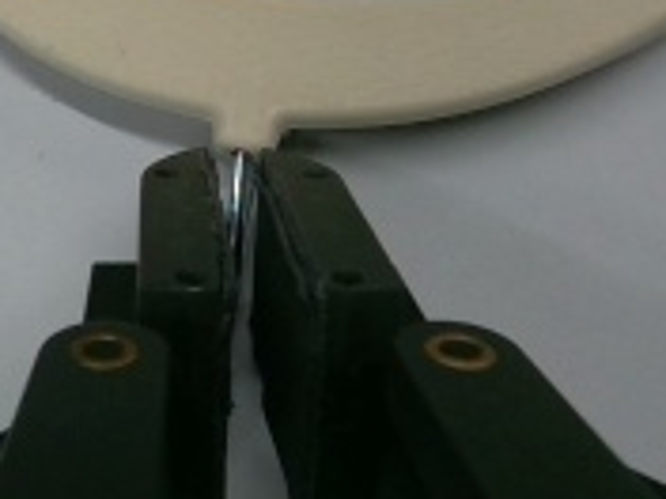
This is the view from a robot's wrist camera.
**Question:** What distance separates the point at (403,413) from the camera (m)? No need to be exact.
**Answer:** approximately 0.07 m

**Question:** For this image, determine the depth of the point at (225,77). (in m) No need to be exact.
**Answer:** approximately 0.10 m

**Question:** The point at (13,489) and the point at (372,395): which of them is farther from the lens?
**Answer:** the point at (372,395)

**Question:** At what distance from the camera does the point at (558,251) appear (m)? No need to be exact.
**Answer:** approximately 0.11 m

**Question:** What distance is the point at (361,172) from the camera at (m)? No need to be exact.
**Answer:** approximately 0.12 m

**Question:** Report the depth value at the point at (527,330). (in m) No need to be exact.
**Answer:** approximately 0.11 m

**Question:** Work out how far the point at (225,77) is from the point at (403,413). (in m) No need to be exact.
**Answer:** approximately 0.05 m

